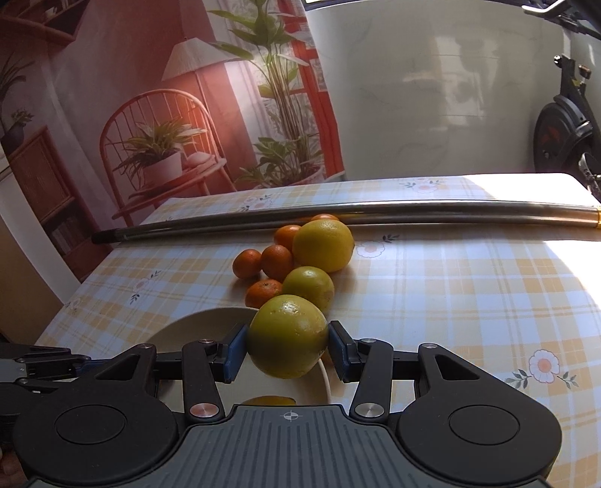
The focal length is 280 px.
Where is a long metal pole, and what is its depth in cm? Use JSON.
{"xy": [397, 210], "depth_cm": 30.4}
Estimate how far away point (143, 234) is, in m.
0.484
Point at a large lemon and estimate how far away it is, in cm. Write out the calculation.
Position in the image: (311, 283)
Endpoints: (287, 274), (333, 296)
Size in the image = √((333 − 287)² + (296 − 274)²) = 51 px
Actual size ≈ 4.2 cm
Distance = focal length × actual size / size in the image = 280 × 4.2 / 51 = 23.1 cm
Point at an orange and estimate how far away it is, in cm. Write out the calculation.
Position in the image: (276, 258)
Endpoints: (266, 274), (287, 249)
Size in the image = √((287 − 266)² + (274 − 249)²) = 33 px
Actual size ≈ 3.4 cm
Distance = focal length × actual size / size in the image = 280 × 3.4 / 33 = 28.8 cm
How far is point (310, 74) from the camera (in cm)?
92.3
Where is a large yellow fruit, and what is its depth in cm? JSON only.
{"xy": [286, 338], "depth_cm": 12.6}
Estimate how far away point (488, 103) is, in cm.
90.5
